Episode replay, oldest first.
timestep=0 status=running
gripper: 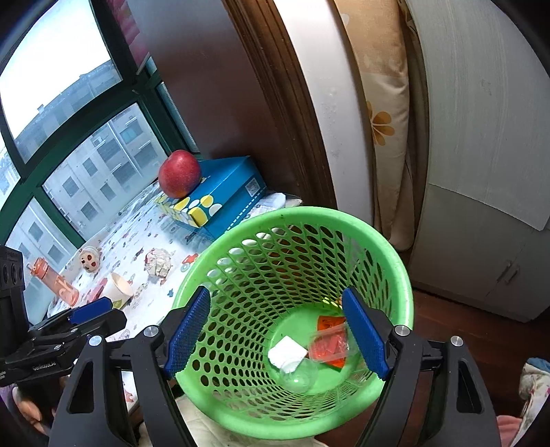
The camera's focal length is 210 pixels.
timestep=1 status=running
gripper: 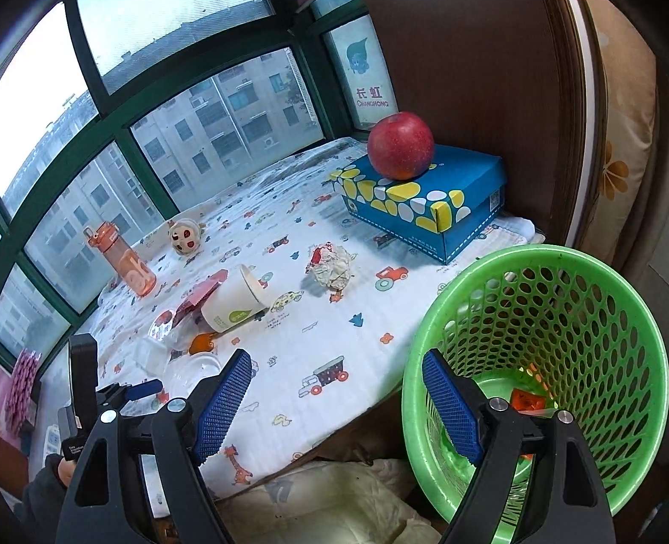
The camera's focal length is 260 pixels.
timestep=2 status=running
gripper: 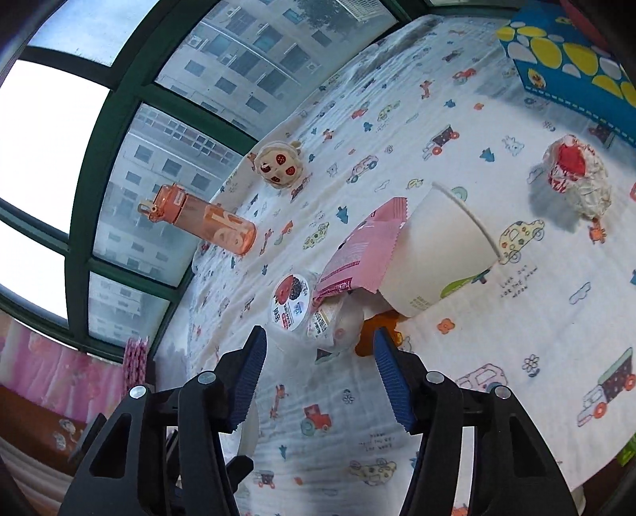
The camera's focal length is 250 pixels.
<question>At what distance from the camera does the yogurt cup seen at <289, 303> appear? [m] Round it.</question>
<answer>0.29 m</answer>
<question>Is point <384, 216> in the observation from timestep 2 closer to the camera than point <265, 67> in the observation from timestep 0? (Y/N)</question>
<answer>Y</answer>
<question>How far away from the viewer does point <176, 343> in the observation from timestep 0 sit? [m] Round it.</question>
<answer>0.07 m</answer>
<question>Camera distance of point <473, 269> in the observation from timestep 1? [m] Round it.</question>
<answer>0.22 m</answer>
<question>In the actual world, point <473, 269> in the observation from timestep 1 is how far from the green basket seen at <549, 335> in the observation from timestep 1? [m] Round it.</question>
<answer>0.18 m</answer>
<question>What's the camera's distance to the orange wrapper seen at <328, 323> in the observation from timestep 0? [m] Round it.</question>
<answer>0.37 m</answer>
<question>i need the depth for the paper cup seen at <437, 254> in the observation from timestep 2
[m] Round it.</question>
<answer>0.14 m</answer>
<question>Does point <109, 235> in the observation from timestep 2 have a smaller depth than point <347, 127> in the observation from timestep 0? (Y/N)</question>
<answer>N</answer>
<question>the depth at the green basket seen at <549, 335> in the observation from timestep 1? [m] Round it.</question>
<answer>0.25 m</answer>
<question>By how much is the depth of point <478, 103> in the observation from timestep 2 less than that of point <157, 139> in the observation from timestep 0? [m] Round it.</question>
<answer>0.61 m</answer>
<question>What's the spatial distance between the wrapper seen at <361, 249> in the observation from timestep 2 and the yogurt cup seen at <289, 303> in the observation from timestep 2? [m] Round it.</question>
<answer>0.15 m</answer>
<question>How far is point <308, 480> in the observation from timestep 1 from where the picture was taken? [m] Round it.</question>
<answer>0.27 m</answer>
